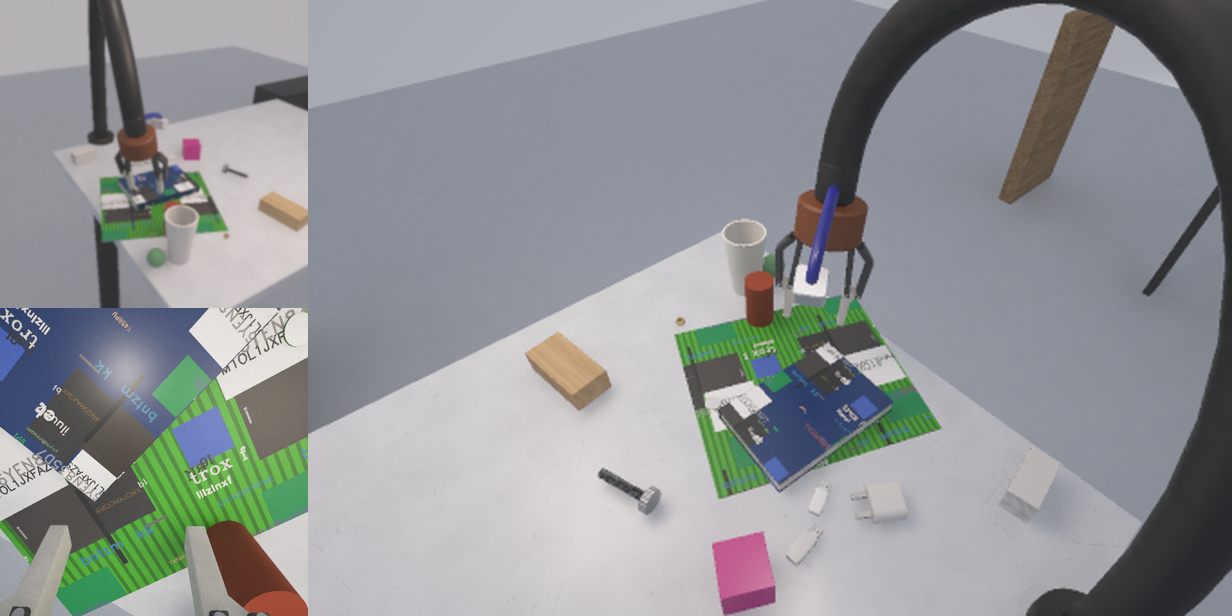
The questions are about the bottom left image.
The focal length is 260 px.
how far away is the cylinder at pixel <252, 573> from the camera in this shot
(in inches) 6.5 inches or so.
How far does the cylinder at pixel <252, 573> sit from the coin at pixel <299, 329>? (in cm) ~16.3 centimetres
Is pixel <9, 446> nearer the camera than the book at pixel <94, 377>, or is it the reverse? The book at pixel <94, 377> is the nearer one.
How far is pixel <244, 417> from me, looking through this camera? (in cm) Its depth is about 19.5 centimetres.
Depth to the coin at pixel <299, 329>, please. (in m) Looks like 0.178 metres.
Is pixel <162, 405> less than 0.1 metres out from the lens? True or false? False.
